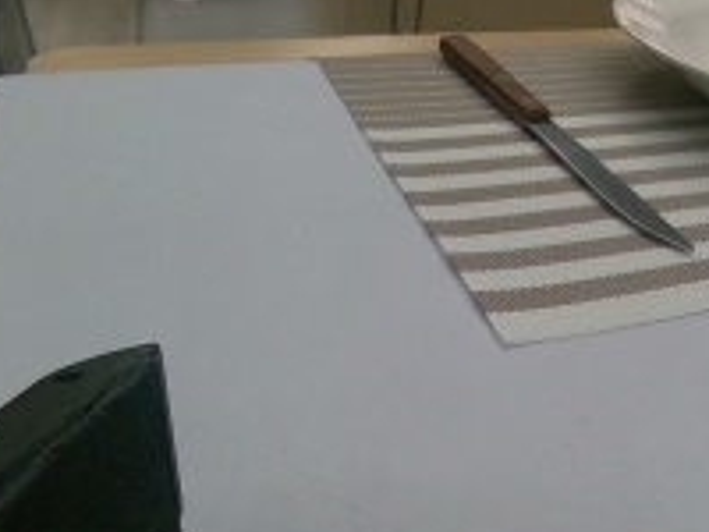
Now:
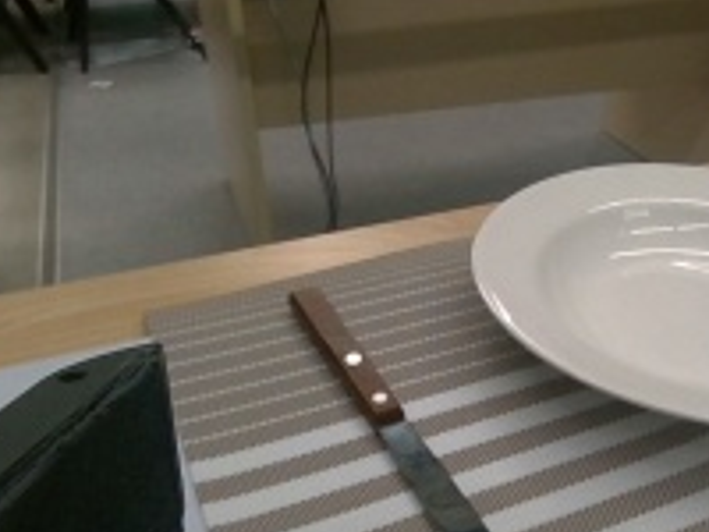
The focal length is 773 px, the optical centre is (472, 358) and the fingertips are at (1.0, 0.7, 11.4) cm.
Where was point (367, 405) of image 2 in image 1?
[518, 108]
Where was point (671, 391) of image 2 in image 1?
out of view
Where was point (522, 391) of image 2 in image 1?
[653, 122]
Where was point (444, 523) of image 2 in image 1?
[593, 182]
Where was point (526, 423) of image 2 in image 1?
[658, 140]
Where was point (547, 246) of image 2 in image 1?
[682, 19]
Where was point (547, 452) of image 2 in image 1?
[678, 157]
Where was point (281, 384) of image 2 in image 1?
[437, 97]
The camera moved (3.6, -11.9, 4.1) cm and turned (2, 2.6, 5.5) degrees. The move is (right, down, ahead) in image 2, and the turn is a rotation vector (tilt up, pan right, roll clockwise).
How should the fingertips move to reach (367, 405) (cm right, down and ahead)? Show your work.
In image 1: (518, 108)
Lens distortion: small
With the camera's turn undone = (518, 108) rotated by (-2, -2.6, -5.5) degrees = (460, 136)
Shift in y = 136 - 405 = -269 px
Pixels from centre = 136 - 358 = -222 px
Depth = (focal length · move down - pixels from centre · move ahead) / shift = (773 · (-11.9) - (-222) · 4.1) / (-269) = (-9198.7 - (-910.2)) / (-269) = -8288.5 / (-269) = 30.8 cm
Right of the camera = (x - centre x) · depth / focal length = (367 - 472) · 30.8 / 773 = -4.2 cm
Down from the camera = (y - centre y) · depth / focal length = (405 - 358) · 30.8 / 773 = 1.9 cm
From the fingertips = (right, down, depth) - fingertips = (-4.2, 1.9, 30.8) - (1.0, 0.7, 11.4) = (-5.2, 1.2, 19.4) cm
Between the fingers? no
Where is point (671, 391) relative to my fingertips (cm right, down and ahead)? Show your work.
In image 1: out of view, so can't triangulate
Estimated depth ≈ 28.0 cm
Right of the camera = (x - centre x) · depth / focal length = (671 - 472) · 28.0 / 773 = 7.2 cm
Down from the camera = (y - centre y) · depth / focal length = (391 - 358) · 28.0 / 773 = 1.2 cm
From the fingertips = (right, down, depth) - fingertips = (7.2, 1.2, 28.0) - (1.0, 0.7, 11.4) = (6.2, 0.5, 16.6) cm
Between the fingers? no
